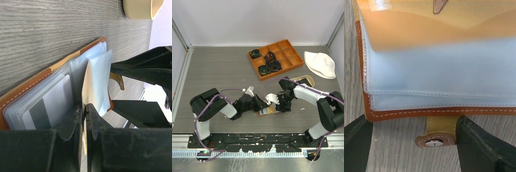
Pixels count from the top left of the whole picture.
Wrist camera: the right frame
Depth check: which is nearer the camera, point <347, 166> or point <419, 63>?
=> point <347, 166>
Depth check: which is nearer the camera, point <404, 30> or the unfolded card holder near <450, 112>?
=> point <404, 30>
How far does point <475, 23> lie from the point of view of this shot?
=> 112 millimetres
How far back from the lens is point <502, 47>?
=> 119 millimetres
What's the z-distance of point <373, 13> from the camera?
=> 106 millimetres
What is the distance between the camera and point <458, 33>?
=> 114 millimetres
